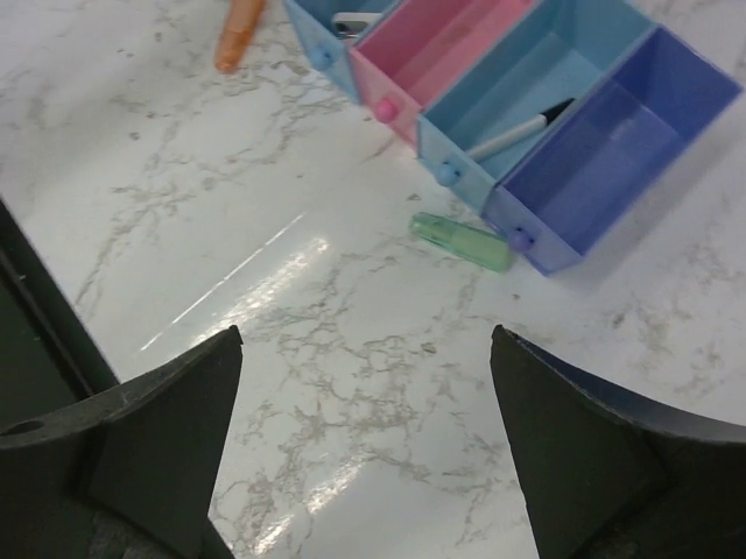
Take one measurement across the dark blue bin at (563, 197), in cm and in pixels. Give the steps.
Real size ≈ 18.0 cm
Opposite edges: (514, 248), (698, 55)
Apparent size = √((698 - 514)² + (248 - 55)²) = 267 px
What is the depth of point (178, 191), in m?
0.417
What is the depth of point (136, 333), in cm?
40.1
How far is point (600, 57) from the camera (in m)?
0.375
